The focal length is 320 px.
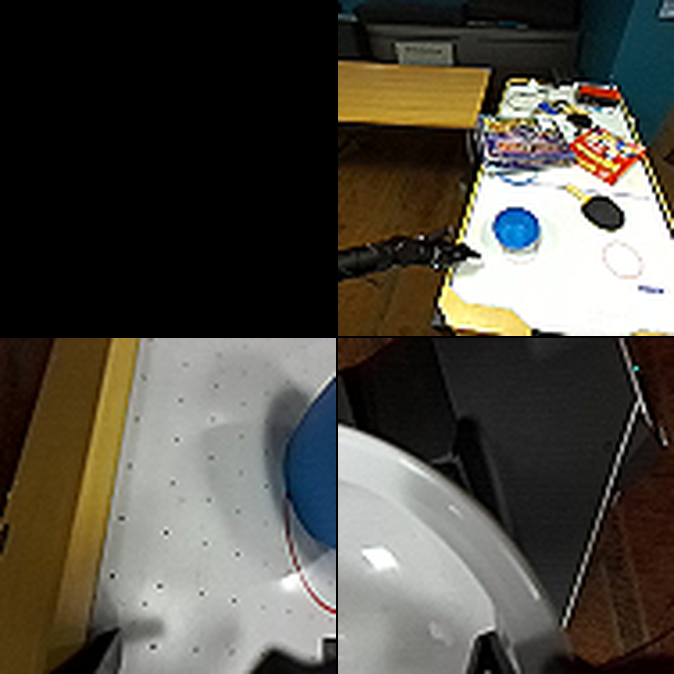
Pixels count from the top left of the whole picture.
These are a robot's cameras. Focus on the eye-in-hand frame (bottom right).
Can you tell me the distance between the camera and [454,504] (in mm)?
112

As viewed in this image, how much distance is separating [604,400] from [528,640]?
0.343 m

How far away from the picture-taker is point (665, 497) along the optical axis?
0.664 meters

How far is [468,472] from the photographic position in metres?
0.449

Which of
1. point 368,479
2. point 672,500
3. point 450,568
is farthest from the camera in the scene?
point 672,500

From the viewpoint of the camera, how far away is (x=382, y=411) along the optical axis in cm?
54.8

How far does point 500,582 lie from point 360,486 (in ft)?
0.217

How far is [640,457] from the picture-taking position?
1.364ft

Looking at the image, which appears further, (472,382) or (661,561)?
(661,561)

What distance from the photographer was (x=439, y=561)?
0.149 metres

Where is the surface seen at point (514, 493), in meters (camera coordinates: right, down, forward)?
(0.011, -0.017, 0.435)

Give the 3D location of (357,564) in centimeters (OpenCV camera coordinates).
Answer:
(-7.3, 2.9, 15.2)

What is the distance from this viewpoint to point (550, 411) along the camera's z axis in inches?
16.18

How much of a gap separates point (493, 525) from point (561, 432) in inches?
12.58

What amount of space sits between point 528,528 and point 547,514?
0.101 ft

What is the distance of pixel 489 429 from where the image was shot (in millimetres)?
438

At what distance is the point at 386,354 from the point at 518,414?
29.3cm

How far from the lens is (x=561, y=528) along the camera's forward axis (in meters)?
0.418

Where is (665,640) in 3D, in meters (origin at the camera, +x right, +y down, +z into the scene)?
(0.327, 0.280, 0.718)

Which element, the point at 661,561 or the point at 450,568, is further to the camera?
the point at 661,561

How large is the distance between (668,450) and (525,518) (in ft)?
1.210

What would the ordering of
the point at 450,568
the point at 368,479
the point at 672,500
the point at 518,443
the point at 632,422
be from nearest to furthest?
the point at 368,479 < the point at 450,568 < the point at 632,422 < the point at 518,443 < the point at 672,500
